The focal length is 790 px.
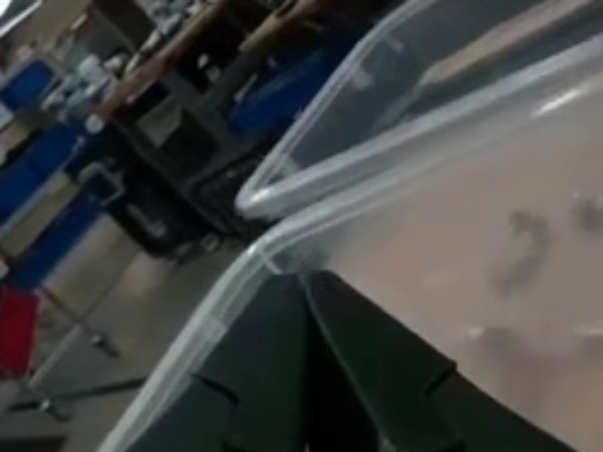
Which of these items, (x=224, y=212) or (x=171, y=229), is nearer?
(x=224, y=212)

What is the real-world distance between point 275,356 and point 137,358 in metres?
3.464

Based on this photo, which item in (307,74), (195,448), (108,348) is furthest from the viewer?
(108,348)

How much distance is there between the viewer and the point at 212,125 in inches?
137.33

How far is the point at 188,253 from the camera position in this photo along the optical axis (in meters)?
4.106

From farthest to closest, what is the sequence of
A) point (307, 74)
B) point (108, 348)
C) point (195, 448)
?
point (108, 348)
point (307, 74)
point (195, 448)

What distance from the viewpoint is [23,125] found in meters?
4.167

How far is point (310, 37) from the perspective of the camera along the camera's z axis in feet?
11.400

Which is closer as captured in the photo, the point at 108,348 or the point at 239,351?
the point at 239,351

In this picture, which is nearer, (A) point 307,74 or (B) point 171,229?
(A) point 307,74

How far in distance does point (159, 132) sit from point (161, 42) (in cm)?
45.3

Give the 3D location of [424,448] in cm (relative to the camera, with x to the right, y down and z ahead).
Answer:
(0.9, 1.7, 6.4)

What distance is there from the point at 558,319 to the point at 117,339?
3612 millimetres

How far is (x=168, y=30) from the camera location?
3679mm

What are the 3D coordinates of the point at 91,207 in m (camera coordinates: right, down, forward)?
(-1.147, -0.100, 4.189)

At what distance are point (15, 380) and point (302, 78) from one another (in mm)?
1813

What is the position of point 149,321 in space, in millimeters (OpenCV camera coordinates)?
(-720, 447, 3677)

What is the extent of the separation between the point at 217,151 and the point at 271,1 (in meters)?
0.703

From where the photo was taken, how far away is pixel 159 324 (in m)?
3.596

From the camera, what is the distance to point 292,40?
350.9 centimetres

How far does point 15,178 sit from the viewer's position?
4.038 meters

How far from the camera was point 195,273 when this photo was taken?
382.6cm

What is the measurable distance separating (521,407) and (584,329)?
4.9 cm
